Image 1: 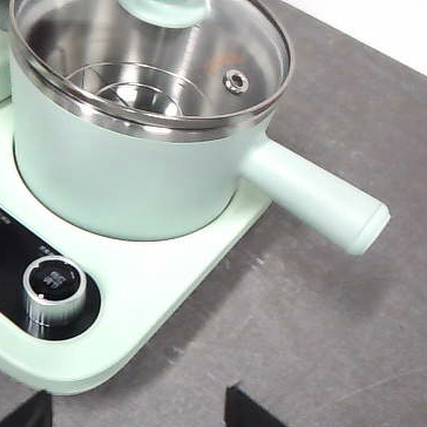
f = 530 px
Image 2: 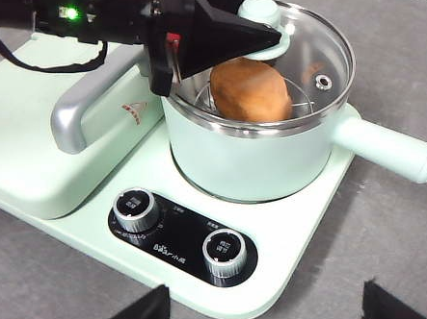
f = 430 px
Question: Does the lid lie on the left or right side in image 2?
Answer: right

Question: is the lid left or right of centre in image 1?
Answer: left

